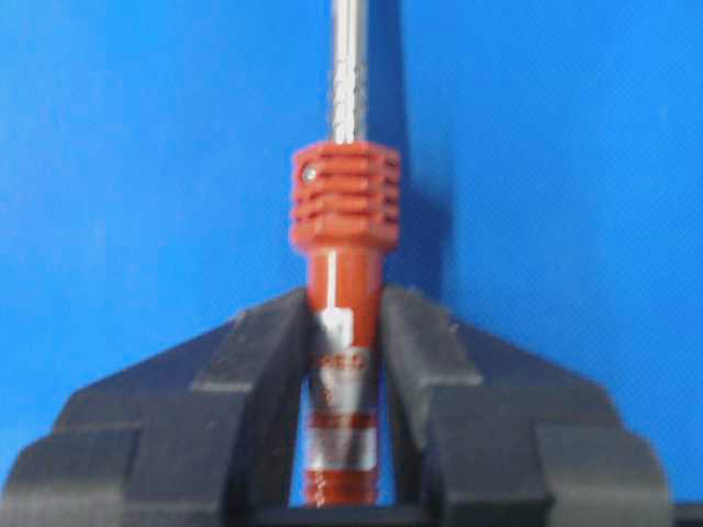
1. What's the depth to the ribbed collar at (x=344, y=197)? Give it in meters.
approximately 0.151 meters
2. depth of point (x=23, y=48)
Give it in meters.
approximately 0.198 meters
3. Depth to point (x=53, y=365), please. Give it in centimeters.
approximately 18.7 centimeters
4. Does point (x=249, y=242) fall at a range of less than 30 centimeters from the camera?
yes
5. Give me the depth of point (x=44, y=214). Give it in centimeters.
approximately 19.2 centimeters
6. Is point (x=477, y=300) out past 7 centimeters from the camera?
yes
